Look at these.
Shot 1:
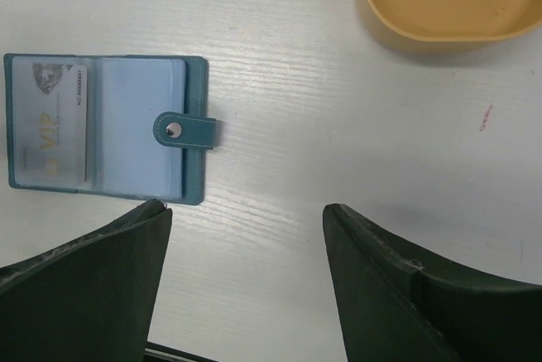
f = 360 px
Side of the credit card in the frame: left.
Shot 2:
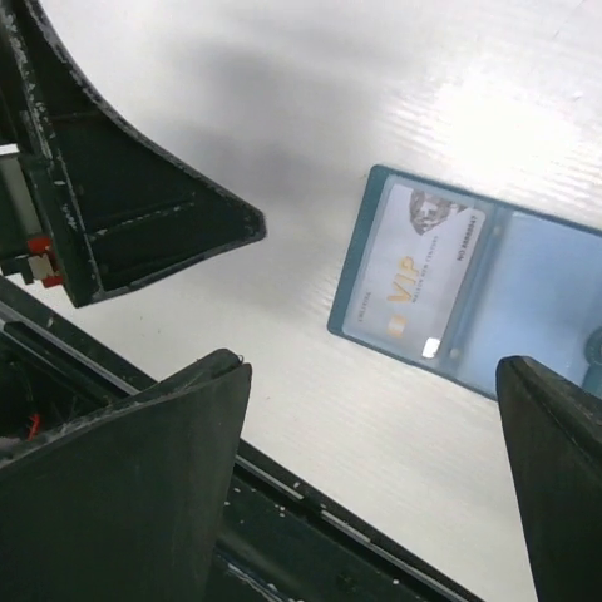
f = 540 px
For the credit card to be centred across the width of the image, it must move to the left.
